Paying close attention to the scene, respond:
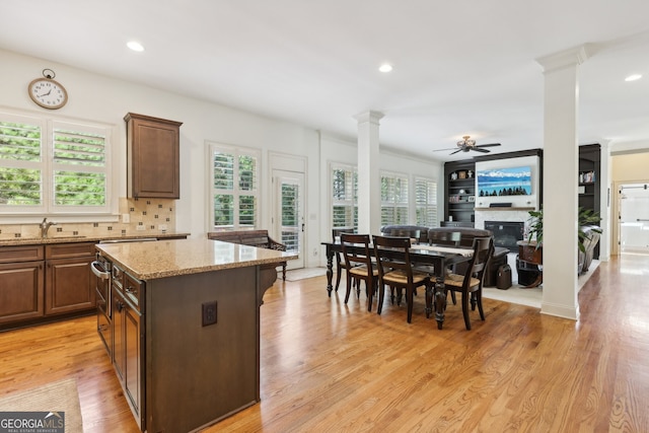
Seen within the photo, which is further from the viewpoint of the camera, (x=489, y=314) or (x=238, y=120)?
(x=238, y=120)

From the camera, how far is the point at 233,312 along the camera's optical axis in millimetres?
1868

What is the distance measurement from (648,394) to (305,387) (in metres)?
2.20

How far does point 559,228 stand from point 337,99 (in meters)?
3.41

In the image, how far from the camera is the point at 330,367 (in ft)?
8.07

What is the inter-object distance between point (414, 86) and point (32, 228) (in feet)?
16.5

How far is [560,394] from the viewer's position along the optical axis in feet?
6.86

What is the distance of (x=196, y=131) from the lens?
5023 mm

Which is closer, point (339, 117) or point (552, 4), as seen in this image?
point (552, 4)

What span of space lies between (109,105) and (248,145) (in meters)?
2.09

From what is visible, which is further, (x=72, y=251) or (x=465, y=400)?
(x=72, y=251)

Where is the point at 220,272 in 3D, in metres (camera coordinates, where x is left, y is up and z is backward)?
(0.57, -0.31, -1.80)

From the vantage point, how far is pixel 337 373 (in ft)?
7.77

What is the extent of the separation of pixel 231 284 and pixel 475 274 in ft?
10.1

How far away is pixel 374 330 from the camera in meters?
3.20

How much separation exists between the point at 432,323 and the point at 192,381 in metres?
2.46

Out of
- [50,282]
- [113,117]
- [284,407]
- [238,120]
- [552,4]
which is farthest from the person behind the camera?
[238,120]

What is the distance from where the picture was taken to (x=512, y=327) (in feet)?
10.8

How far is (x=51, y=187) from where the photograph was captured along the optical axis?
380 cm

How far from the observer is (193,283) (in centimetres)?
170

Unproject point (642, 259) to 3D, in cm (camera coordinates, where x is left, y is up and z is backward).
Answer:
(-781, -105, -800)

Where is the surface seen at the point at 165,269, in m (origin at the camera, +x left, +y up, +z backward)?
(0.77, -0.26, -1.58)

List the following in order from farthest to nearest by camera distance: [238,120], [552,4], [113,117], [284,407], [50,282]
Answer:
1. [238,120]
2. [113,117]
3. [50,282]
4. [552,4]
5. [284,407]
